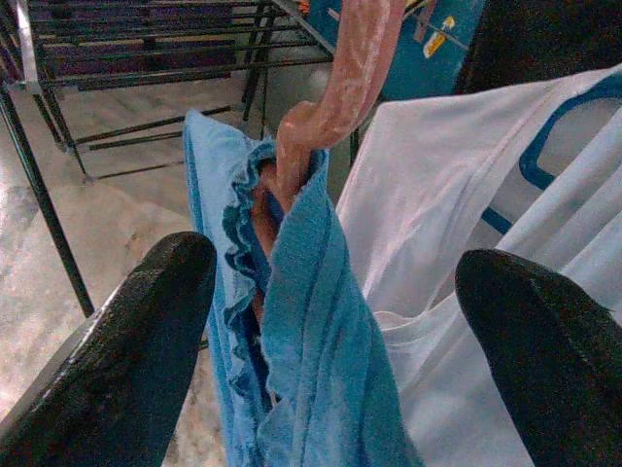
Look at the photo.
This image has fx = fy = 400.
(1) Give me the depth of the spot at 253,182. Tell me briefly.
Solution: 10.1 cm from the camera.
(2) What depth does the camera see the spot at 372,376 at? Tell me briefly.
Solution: It's about 9.4 cm away.
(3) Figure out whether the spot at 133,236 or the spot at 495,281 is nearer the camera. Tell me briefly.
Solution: The spot at 495,281 is closer to the camera.
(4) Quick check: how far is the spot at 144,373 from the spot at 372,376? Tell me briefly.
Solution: approx 5.2 cm
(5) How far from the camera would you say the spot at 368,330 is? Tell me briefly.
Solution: About 9.6 cm from the camera.
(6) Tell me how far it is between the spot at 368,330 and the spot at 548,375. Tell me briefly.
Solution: Looks like 3.8 cm.
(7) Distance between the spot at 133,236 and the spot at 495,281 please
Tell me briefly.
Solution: It's about 106.6 cm.
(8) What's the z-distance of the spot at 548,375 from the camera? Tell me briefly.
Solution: The camera is 7.2 cm from the spot at 548,375.
